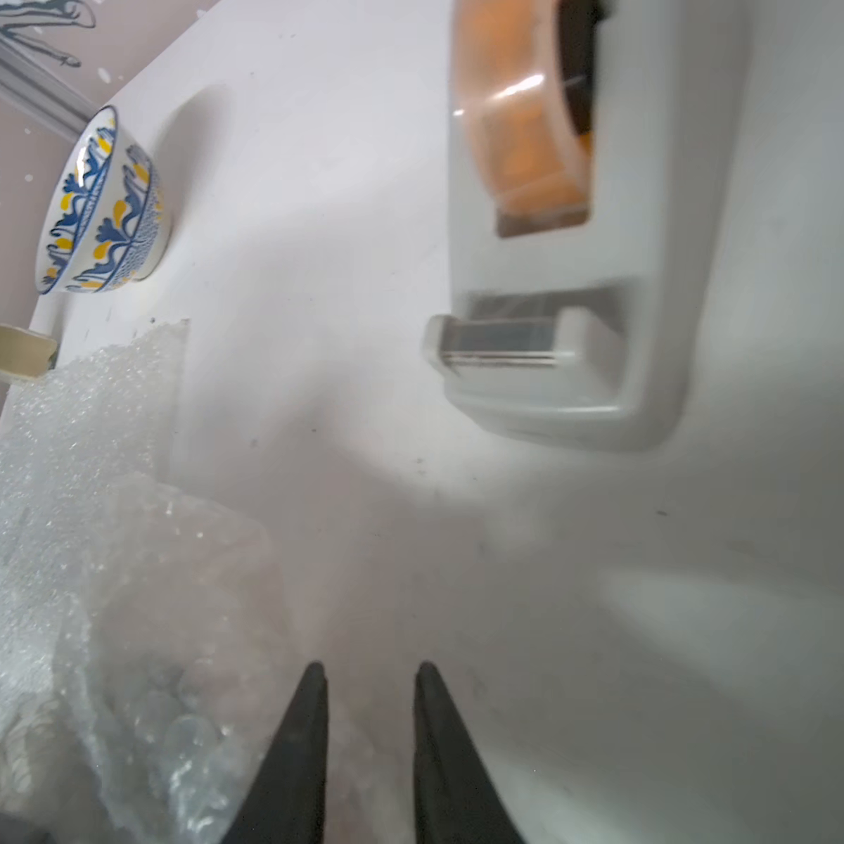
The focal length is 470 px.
[INFO] the bowl at (107, 221) z distance from camera: 0.277 m
[INFO] Image up/down needed from the gripper axis for the bowl at (107, 221): up
[INFO] left/right shift for the bowl at (107, 221): 0.155 m left
